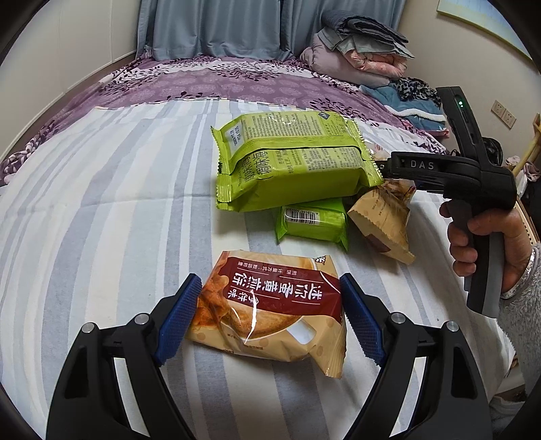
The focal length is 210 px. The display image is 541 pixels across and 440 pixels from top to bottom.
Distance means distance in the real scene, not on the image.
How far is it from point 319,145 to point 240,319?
0.442 feet

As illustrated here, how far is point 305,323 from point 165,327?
0.209ft

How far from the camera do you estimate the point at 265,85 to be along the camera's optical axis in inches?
28.23

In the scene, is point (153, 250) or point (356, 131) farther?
point (356, 131)

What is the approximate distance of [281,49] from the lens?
1043 millimetres

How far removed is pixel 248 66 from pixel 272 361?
1220 millimetres

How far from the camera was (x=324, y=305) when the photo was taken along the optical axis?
97 mm

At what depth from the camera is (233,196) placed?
0.155 m

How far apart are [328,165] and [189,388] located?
0.185 m

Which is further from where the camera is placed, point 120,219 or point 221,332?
point 120,219

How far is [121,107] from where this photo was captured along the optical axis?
1.521 feet

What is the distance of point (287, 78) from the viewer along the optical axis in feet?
2.760

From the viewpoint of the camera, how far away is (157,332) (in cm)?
6.4

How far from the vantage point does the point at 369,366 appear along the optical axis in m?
0.115

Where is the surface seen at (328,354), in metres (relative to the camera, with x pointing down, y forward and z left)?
(0.065, 0.084, -0.030)

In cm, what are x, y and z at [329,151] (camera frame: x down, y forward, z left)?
(-5.6, 15.3, -4.8)

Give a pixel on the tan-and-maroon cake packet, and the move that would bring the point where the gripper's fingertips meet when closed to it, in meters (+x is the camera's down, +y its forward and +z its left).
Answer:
(270,304), offset (0.007, -0.032, -0.001)
